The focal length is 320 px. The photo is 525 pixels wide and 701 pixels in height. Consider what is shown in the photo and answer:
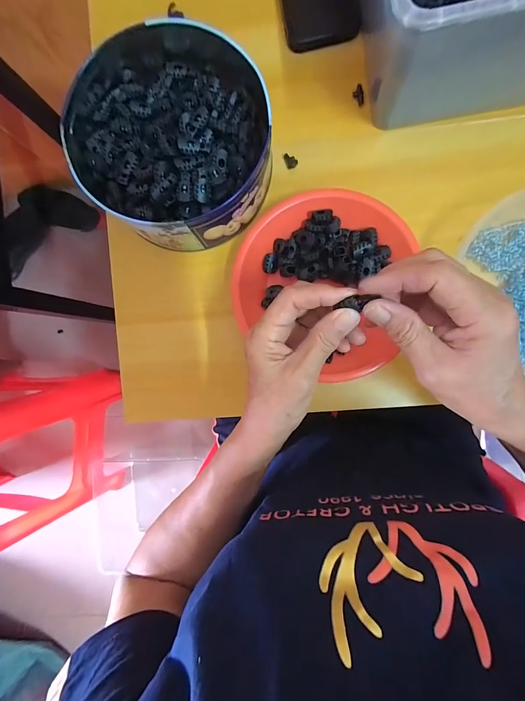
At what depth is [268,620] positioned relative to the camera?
0.544 ft

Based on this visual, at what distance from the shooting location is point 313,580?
0.183 m

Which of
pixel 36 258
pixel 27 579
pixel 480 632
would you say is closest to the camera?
pixel 480 632

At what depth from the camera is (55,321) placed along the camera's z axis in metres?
0.918

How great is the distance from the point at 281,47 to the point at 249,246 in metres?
0.227

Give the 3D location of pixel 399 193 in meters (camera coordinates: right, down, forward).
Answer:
(0.156, -0.179, 0.360)

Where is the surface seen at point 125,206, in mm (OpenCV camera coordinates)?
(-142, -150, 329)

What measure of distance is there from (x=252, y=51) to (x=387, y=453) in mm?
478

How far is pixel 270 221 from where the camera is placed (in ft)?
1.112

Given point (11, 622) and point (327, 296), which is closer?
point (327, 296)

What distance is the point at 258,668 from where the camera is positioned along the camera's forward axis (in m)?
0.150

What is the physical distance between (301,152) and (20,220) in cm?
93.6

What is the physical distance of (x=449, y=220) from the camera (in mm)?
358

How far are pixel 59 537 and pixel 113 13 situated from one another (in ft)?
4.578

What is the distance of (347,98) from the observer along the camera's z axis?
0.351 metres

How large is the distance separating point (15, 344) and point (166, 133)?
2.904 ft

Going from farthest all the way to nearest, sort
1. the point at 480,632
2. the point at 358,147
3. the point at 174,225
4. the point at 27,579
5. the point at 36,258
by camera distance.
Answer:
the point at 27,579, the point at 36,258, the point at 358,147, the point at 174,225, the point at 480,632

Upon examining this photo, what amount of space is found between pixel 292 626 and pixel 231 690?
3.7 centimetres

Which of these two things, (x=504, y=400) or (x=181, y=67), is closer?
(x=504, y=400)

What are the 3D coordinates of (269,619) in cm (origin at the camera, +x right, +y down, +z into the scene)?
(0.4, 14.2, 16.7)

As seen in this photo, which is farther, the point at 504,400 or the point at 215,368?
the point at 215,368

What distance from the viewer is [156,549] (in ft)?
0.968

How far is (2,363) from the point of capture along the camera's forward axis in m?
0.826
